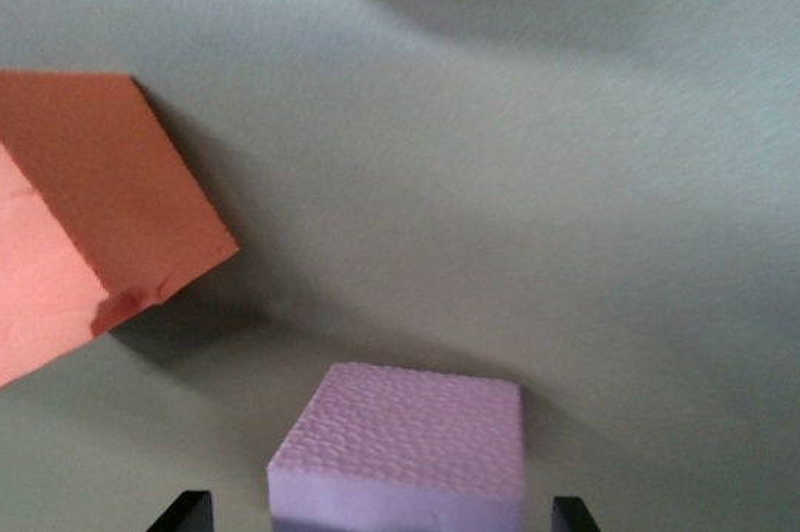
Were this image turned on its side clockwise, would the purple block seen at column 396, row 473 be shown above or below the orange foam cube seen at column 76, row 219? Below
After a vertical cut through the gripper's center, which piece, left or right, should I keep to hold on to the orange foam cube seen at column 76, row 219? Left
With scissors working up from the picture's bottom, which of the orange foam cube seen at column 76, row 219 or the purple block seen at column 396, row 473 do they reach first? The purple block
